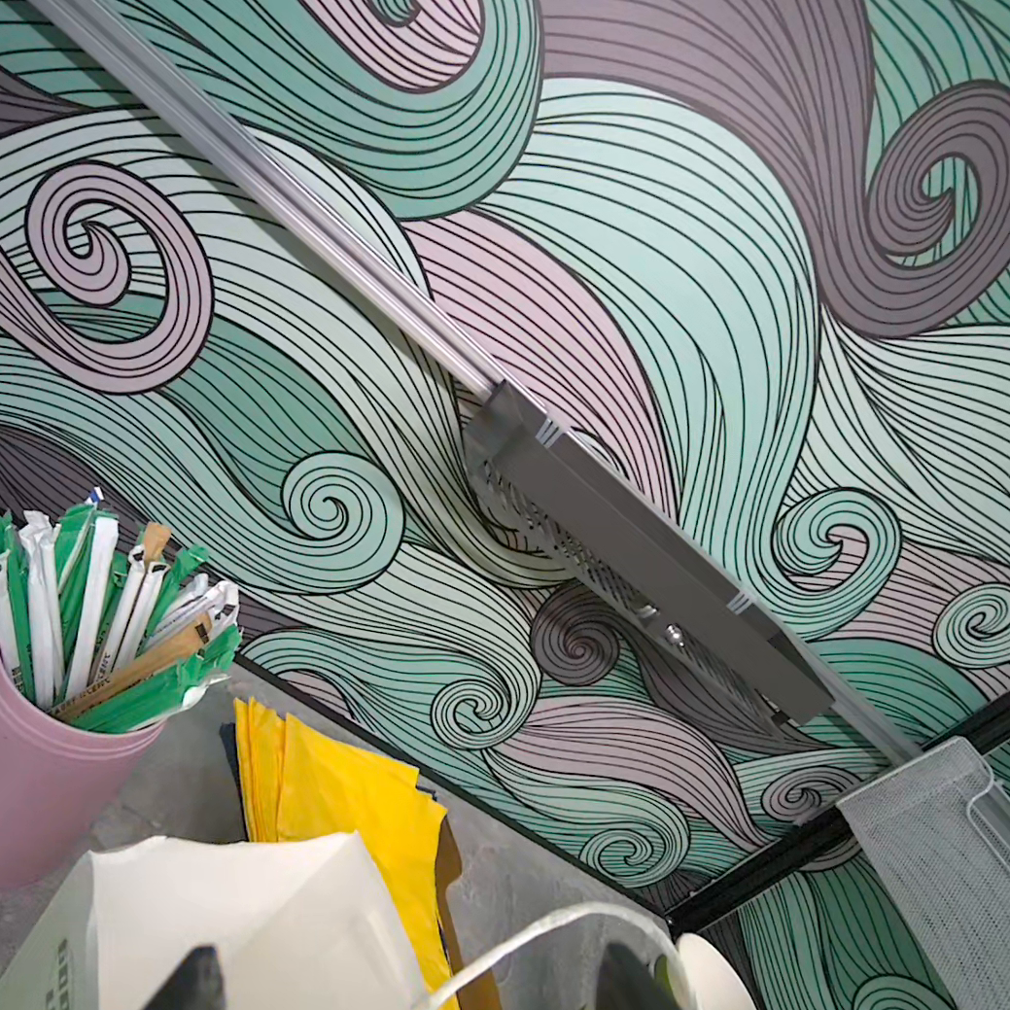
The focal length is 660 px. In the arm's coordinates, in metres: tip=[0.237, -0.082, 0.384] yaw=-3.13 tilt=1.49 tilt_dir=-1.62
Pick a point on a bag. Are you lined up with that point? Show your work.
Bag: at (280, 956)
Spot straight below the gripper: below the picture
Error right in the picture ~ 0.056 m
Error up in the picture ~ 0.094 m
Picture right, in the arm's axes = (cos(yaw), sin(yaw)) = (cos(-3.13), sin(-3.13)) = (-1.000, -0.012)
Picture up, in the arm's axes = (-sin(yaw), cos(yaw)) = (0.012, -1.000)
Move = error right * picture right + error up * picture up = 0.056 * (-1.000, -0.012) + 0.094 * (0.012, -1.000) = (-0.055, -0.095) m
Goal = tip + move = (0.237, -0.082) + (-0.055, -0.095) = (0.182, -0.177) m
Length of the move = sqrt((-0.055)**2 + (-0.095)**2) = 0.110 m
Lined up (within 0.02 m)? 0.110 >= 0.02, so no
